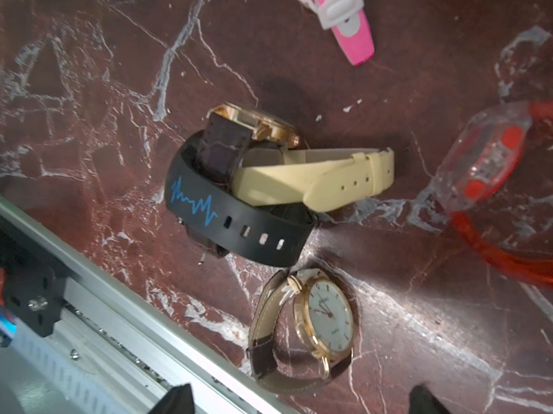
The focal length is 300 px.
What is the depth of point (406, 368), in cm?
16.1
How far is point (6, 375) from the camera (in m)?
0.311
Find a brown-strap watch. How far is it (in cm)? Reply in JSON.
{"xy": [324, 325], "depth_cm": 14.3}
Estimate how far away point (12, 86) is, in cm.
23.9
